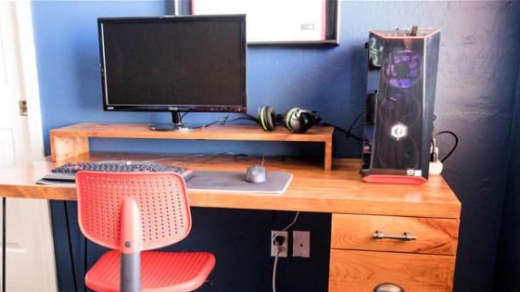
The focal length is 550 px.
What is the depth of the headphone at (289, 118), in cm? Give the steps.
Edges: (257, 117), (321, 122)
Real size parallel to the image plane ≈ 22.6 cm
Size in the image = √((321 − 257)² + (122 − 117)²) = 64 px
Distance = focal length × real size ÷ size in the image = 550 × 22.6 ÷ 64 = 194.2 cm
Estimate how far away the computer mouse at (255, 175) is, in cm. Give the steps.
Edges: (245, 174), (266, 174)
Real size parallel to the image plane ≈ 6.7 cm
Size in the image = 266 − 245 = 21 px
Distance = focal length × real size ÷ size in the image = 550 × 6.7 ÷ 21 = 175.5 cm
